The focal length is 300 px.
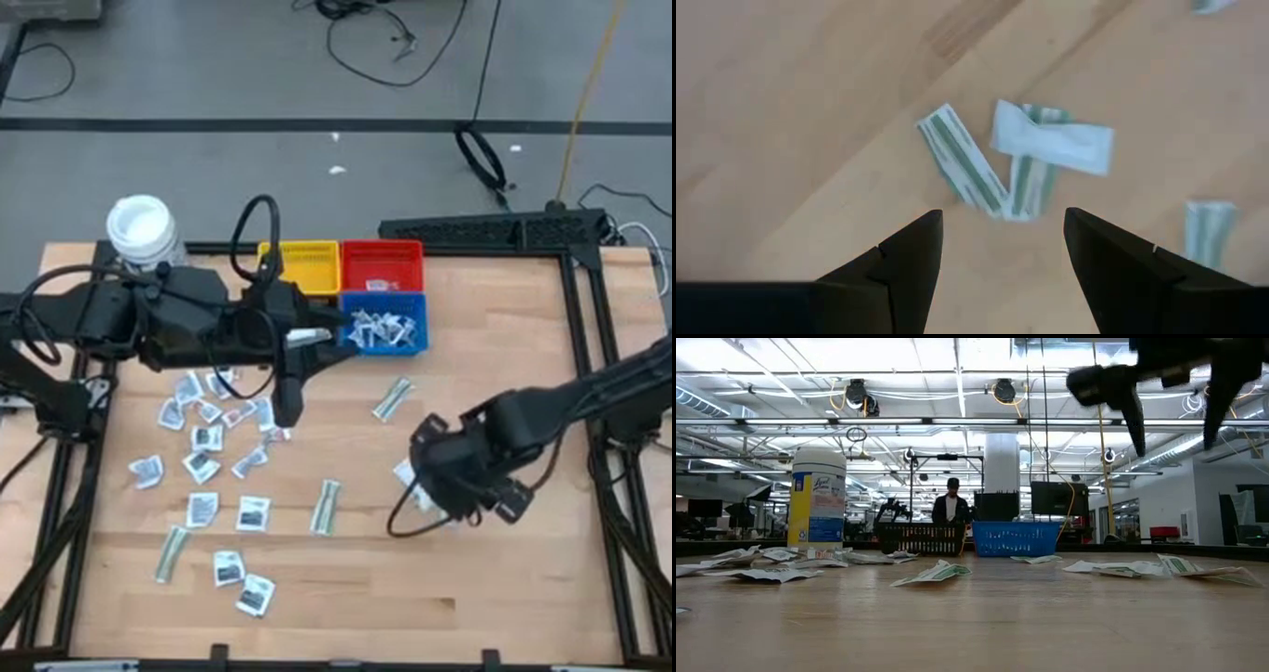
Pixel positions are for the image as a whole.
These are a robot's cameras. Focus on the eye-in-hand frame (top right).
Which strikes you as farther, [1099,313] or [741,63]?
[741,63]

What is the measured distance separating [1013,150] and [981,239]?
7.3 cm

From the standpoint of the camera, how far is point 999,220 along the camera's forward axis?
0.223 m

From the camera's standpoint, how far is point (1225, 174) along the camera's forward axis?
0.222 m

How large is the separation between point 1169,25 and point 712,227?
1.139ft

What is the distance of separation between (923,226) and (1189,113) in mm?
215

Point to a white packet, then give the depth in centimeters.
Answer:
(1052, 148), 20.6 centimeters

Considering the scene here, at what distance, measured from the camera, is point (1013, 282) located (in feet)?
0.775

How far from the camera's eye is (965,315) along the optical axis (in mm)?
242

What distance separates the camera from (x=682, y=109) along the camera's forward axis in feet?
0.642

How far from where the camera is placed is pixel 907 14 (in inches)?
7.40

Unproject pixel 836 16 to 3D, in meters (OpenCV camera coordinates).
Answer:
(-0.086, -0.095, 0.187)

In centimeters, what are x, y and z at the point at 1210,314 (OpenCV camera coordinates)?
(3.8, 2.4, 4.8)

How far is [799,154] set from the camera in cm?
20.6

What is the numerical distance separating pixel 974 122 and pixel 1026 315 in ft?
0.533

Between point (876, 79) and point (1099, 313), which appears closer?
point (1099, 313)

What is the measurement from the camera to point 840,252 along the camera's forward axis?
0.224 meters

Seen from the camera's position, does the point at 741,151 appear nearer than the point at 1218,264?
Yes
